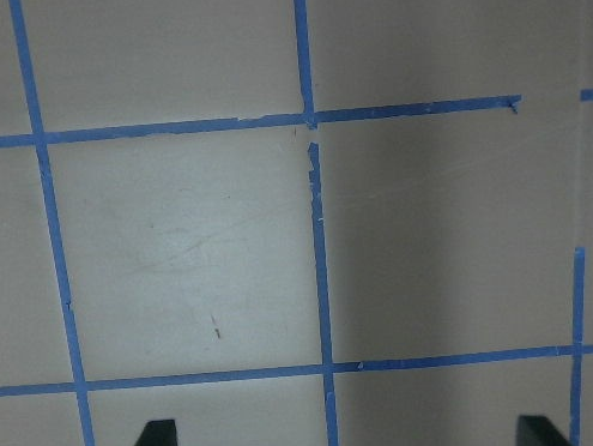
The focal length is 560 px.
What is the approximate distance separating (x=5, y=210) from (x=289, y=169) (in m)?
0.259

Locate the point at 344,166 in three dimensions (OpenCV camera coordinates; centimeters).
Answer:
(4.3, -5.1, 49.5)

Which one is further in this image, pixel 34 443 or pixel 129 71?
pixel 34 443

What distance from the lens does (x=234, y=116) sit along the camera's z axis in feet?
1.596

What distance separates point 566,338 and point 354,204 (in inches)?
9.53

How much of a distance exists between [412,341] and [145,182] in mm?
288

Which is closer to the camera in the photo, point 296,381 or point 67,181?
point 67,181

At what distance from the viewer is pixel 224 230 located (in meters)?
0.507

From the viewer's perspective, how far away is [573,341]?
526mm

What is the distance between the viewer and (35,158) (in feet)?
1.619

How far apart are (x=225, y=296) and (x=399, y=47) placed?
0.271 m

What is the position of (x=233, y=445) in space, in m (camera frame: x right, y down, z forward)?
(-0.063, 0.221, 0.549)

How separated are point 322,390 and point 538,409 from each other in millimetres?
213

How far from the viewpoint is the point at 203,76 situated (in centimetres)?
47.9

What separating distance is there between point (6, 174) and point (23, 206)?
32 millimetres

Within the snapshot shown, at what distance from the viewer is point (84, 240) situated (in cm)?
50.8

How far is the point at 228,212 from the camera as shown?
50.3 centimetres

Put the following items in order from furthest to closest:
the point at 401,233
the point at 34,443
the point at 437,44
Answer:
the point at 34,443, the point at 401,233, the point at 437,44

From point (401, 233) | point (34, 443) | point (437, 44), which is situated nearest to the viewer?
point (437, 44)

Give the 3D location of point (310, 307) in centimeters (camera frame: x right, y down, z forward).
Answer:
(1.4, 8.0, 52.1)

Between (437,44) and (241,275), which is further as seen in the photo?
(241,275)

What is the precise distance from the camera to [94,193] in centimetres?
50.0

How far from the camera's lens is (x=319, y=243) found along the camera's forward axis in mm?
509
